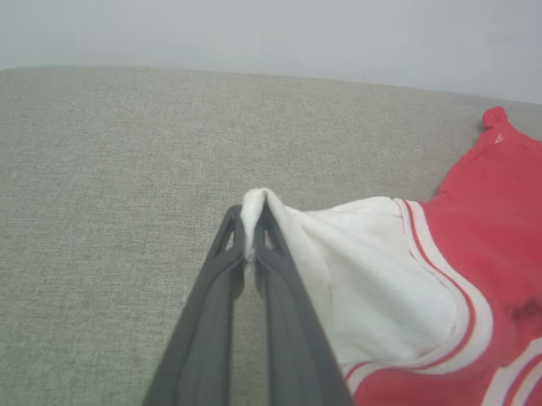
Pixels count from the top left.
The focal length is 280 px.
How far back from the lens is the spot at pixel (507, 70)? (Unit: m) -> 0.606 m.
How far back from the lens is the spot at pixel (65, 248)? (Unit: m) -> 0.174 m.
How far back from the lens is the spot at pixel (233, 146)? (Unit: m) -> 0.261 m.
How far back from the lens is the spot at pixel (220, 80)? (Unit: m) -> 0.377 m.
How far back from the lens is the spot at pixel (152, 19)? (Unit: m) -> 0.488 m.
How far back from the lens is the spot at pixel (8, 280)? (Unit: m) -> 0.157 m.
